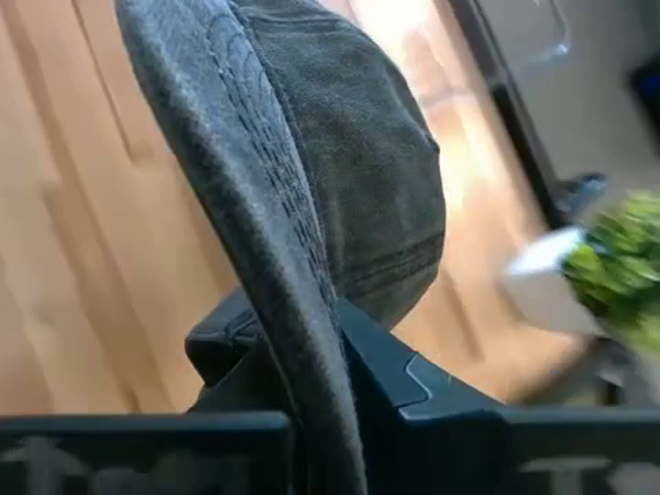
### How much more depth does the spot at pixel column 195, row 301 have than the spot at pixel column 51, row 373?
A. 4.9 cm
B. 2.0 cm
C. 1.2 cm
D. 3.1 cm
A

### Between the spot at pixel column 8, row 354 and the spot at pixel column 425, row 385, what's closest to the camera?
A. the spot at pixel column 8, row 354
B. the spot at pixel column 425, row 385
B

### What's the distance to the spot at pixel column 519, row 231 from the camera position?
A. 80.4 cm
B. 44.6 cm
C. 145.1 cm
B

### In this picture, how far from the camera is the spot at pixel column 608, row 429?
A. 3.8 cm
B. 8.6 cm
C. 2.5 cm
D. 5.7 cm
A

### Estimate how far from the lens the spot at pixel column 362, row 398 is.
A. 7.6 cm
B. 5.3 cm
A

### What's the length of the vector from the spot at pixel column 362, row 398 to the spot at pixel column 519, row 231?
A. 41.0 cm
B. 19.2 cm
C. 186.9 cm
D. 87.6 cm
A

